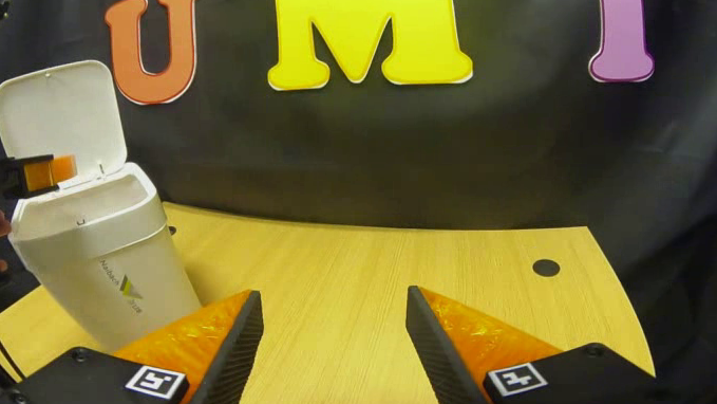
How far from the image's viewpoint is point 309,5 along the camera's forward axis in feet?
1.58

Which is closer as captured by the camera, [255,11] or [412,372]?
[412,372]

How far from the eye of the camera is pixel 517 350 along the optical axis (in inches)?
3.79

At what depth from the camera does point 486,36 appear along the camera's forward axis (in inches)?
17.82

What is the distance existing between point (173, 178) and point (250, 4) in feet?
1.67

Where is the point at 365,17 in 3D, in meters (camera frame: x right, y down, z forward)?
(0.017, -0.339, 0.476)

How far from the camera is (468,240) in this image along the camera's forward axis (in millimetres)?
687

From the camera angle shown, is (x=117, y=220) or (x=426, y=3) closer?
(x=117, y=220)

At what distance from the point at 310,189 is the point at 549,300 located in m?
0.53

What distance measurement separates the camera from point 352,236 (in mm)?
730

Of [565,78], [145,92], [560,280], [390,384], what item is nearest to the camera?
[390,384]

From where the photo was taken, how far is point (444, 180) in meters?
0.63

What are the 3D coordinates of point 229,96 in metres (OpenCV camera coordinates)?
(-0.255, -0.230, 0.602)

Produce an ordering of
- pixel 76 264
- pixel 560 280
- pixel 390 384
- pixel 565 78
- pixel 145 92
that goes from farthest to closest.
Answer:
1. pixel 145 92
2. pixel 560 280
3. pixel 565 78
4. pixel 390 384
5. pixel 76 264

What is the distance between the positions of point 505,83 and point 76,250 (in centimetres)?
65.3

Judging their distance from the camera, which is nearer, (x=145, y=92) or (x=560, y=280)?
(x=560, y=280)

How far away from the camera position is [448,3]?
0.44 meters

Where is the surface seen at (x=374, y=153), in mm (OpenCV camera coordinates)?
(30, -100, 616)

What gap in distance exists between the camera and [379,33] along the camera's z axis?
486 mm

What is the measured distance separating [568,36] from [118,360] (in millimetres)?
648

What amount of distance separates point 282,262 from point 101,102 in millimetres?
467

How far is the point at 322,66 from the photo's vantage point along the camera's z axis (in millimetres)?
537

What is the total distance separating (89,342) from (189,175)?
0.51 meters
